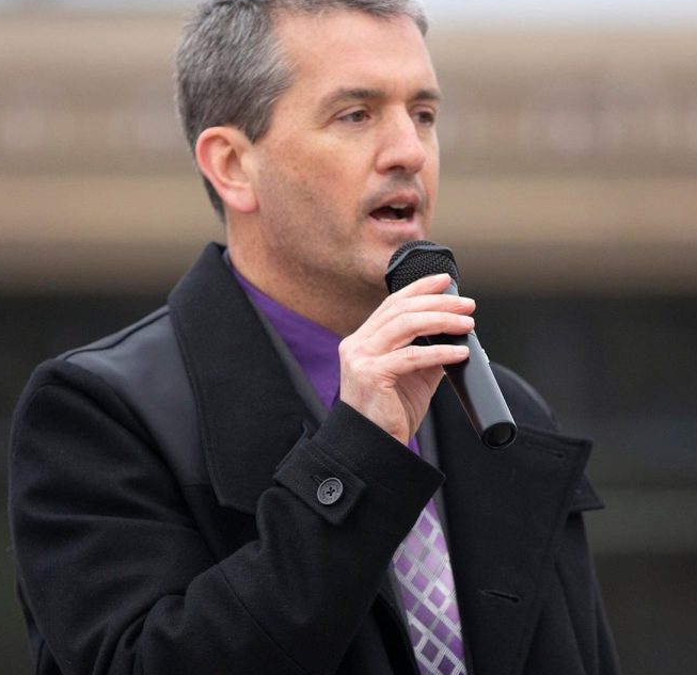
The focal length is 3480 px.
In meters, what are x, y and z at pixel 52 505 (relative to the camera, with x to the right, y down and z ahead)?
(-0.42, 0.24, 4.94)

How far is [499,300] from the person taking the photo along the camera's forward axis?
25728mm

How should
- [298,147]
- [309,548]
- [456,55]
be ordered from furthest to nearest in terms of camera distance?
[456,55] > [298,147] > [309,548]

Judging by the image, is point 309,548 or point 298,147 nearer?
point 309,548

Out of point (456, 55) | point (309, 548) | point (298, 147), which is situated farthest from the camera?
point (456, 55)

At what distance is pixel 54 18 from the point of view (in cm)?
2476

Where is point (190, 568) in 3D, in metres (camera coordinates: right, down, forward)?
(-0.22, 0.32, 4.85)

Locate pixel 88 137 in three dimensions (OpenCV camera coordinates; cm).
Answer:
(-185, -143, 2477)

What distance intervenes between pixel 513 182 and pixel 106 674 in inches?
812

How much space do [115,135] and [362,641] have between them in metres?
20.0

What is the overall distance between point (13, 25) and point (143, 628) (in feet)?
66.6

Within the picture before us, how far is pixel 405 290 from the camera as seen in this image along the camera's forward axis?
4723 millimetres

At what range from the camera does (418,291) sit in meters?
4.71

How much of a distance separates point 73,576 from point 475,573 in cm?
72

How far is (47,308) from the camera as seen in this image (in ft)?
84.6

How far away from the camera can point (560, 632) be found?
5.40m

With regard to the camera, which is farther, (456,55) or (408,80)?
(456,55)

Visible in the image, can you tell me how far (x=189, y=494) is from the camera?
500cm

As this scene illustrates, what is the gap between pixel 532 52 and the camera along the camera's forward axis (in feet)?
81.0

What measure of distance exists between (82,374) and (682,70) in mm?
20073

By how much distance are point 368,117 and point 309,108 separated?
10 cm

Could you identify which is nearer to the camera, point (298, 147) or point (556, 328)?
point (298, 147)

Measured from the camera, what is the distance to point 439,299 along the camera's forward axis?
4644mm
